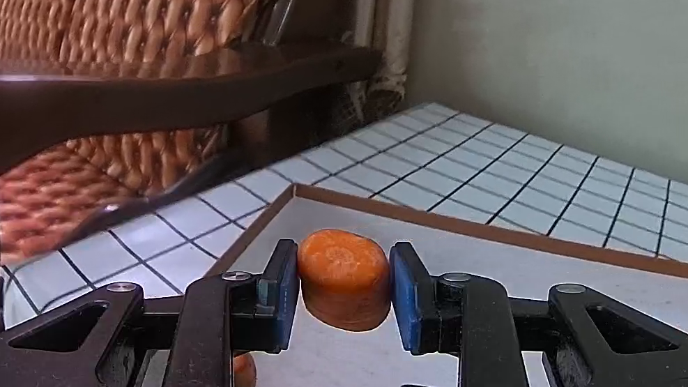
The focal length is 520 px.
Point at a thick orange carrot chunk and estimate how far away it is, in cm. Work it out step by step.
Pixel: (344, 268)
Endpoints: (344, 230), (344, 329)
Apparent size = 329 - 230 = 99 px
True size ≈ 2.7 cm
Distance = focal length × true size / apparent size = 520 × 2.7 / 99 = 14.2 cm
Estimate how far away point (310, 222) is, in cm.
32.8
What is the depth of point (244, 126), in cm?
60.8
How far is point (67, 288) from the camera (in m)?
0.272
